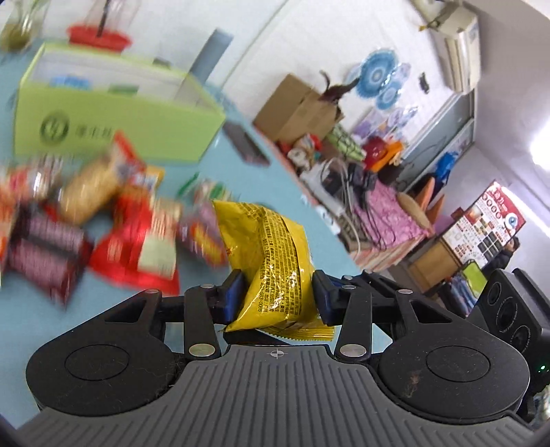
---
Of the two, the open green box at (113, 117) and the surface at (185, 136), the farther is the surface at (185, 136).
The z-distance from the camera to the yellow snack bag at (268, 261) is 128 millimetres.
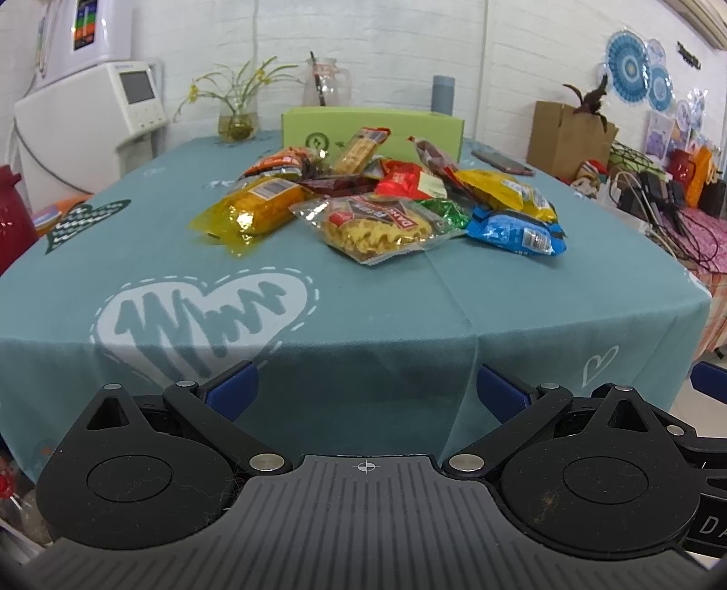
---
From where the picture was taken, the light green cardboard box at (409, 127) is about 467 millimetres away.
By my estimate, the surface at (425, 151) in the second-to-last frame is 2259 millimetres from the camera.
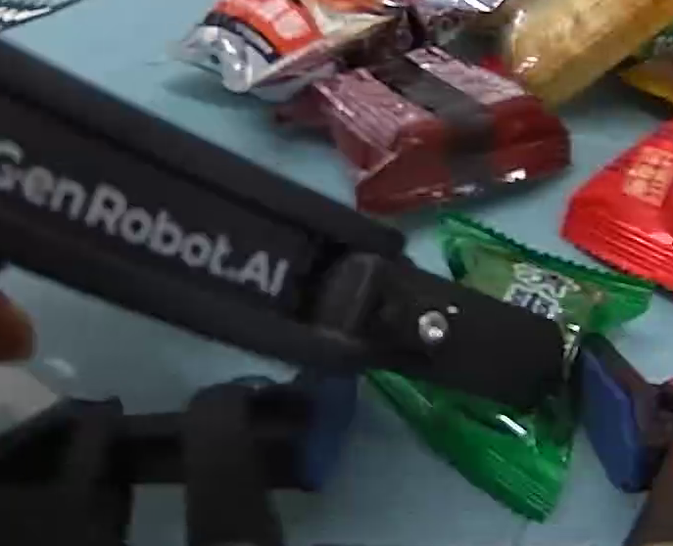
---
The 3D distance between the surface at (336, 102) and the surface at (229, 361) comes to 86 millimetres.
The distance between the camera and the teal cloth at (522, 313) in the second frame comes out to 220 millimetres.
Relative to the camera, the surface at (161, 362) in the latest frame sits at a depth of 180 millimetres.
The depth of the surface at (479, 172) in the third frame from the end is 2669 millimetres.
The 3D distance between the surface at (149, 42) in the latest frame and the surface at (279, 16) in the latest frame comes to 128 millimetres.
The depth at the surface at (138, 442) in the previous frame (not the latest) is 58 millimetres.
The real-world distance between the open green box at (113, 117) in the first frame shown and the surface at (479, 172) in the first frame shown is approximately 3825 millimetres.
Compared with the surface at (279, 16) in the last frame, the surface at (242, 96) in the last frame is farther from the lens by 47 millimetres.
